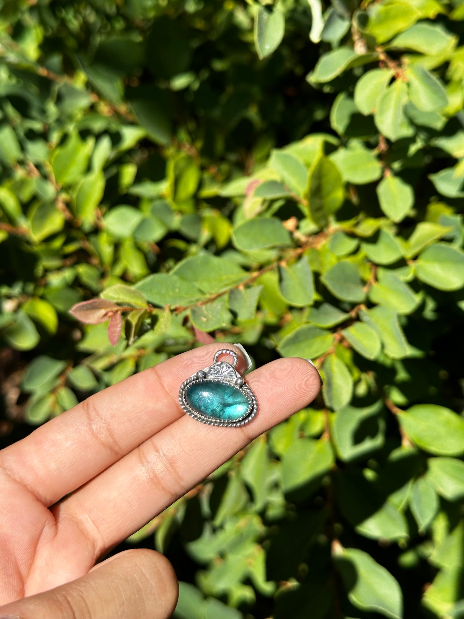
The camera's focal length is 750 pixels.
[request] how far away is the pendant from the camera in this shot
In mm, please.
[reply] 193
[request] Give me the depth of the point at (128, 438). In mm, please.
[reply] 208
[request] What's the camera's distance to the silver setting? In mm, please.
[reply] 193
